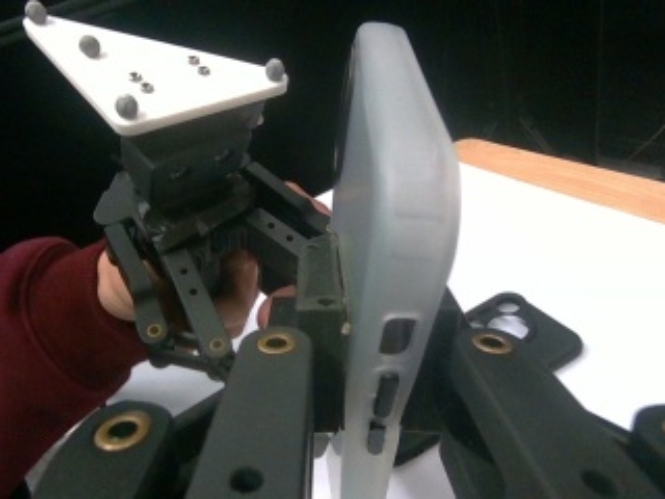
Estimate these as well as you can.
> Which is further off, point [36, 256] or the black phone case at [528, 323]?
(1) point [36, 256]
(2) the black phone case at [528, 323]
(2) the black phone case at [528, 323]
> depth of point [634, 86]
(1) 0.876m
(2) 1.315m
(2) 1.315m
> Give the depth of point [244, 265] relative to the camera.
(1) 2.191m
(2) 0.215m
(3) 1.011m
(4) 0.467m
(2) 0.215m
> Please report the distance between the lens and point [36, 265].
(1) 0.053m
(2) 0.112m
(3) 0.237m
(4) 0.500m
(3) 0.237m
> State how much farther from the camera point [36, 144] is than point [146, 175].
(1) 0.632m
(2) 2.671m
(3) 5.488m
(4) 1.300m
(1) 0.632m
> What's the distance to point [597, 32] from the camera position?
(1) 1.288m
(2) 0.844m
(3) 0.553m
(4) 1.967m
(1) 1.288m
> how far apart the black phone case at [528, 323] and point [36, 265]
(1) 0.178m
(2) 0.324m
(2) 0.324m
